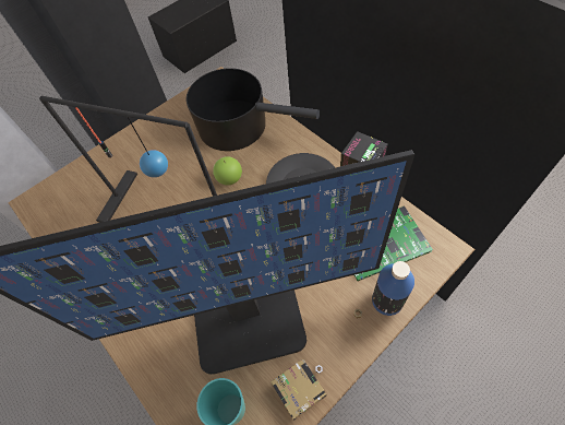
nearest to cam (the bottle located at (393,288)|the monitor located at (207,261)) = monitor
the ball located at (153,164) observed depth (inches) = 31.9
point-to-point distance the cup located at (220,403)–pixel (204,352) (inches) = 4.0
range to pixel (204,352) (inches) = 31.9
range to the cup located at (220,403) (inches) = 30.0
